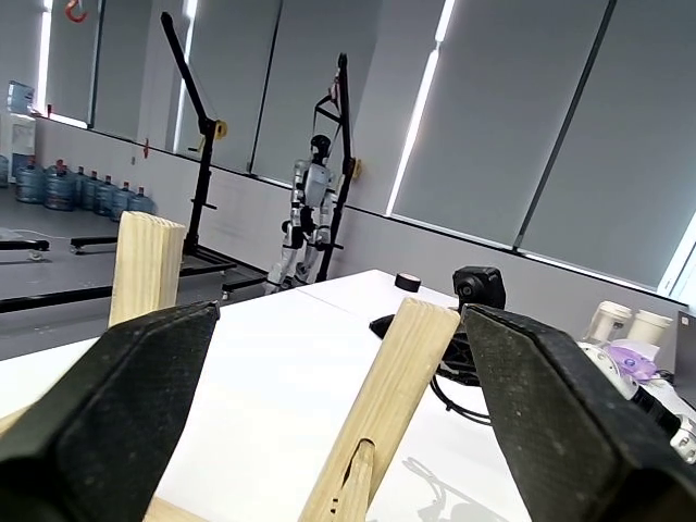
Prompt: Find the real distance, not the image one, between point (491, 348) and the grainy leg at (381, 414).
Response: about 4.0 in

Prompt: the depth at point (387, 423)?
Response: about 6.6 in

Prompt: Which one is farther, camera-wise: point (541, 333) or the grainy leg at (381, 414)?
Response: the grainy leg at (381, 414)

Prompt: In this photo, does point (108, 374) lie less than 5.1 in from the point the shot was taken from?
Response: yes

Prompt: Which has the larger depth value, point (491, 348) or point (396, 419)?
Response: point (396, 419)

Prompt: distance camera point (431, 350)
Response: about 6.4 in

